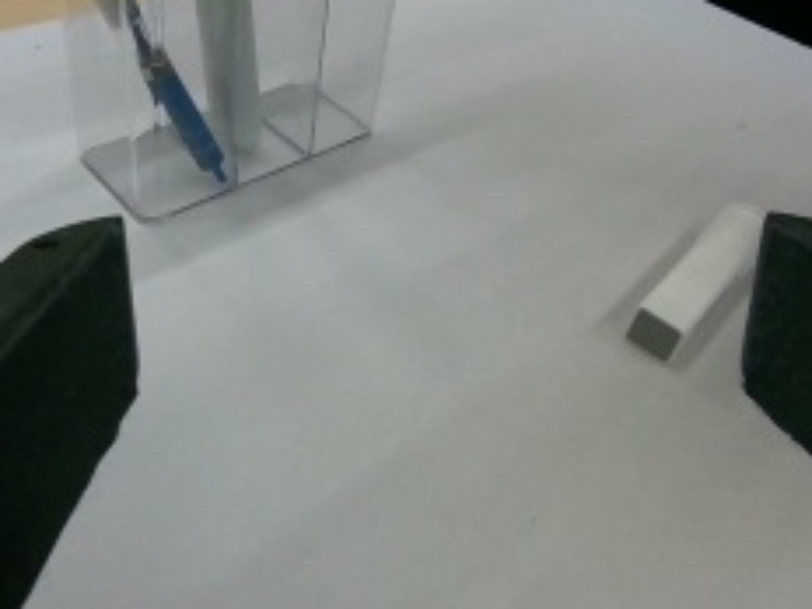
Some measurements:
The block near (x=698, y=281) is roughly 0.8 inches across.
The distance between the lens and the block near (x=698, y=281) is 11.4 inches.
